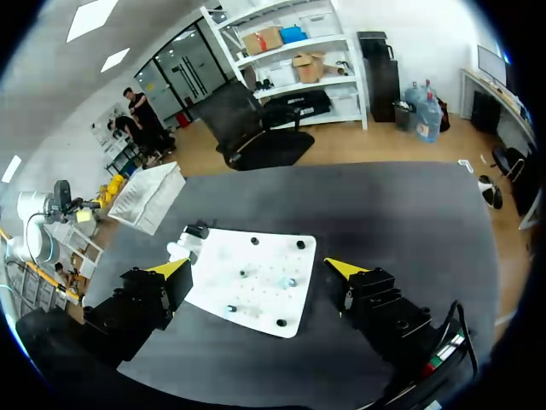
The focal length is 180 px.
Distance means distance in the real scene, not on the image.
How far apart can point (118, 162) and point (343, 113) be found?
431.0 centimetres

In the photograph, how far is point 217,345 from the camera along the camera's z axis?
0.207 metres

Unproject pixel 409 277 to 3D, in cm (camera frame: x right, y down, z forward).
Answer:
(20.3, 10.9, 17.2)

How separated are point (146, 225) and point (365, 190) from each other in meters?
0.541

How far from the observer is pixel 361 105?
55.08 inches

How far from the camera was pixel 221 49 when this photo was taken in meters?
2.630

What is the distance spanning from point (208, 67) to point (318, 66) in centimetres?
294.7

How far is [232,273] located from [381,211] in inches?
10.71

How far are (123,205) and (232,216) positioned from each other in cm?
56.1

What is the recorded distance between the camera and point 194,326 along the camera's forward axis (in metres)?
0.239

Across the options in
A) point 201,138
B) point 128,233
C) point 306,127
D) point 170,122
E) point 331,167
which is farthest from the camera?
point 170,122

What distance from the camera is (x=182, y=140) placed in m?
3.590

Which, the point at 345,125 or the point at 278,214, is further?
the point at 345,125

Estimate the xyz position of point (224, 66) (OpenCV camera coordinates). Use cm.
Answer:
(-79.6, -276.0, 294.5)

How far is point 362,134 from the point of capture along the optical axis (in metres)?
1.512

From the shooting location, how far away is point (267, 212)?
353 millimetres

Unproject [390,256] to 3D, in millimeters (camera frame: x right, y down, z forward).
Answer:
(184, 83, 205)

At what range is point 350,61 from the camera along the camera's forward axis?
4.110 feet

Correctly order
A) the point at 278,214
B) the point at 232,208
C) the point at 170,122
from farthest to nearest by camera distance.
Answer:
the point at 170,122 > the point at 232,208 > the point at 278,214

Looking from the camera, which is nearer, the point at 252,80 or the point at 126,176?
the point at 252,80

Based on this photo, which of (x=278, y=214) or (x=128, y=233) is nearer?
(x=278, y=214)

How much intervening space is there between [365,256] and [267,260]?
15.2 centimetres

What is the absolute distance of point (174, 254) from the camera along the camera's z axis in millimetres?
308
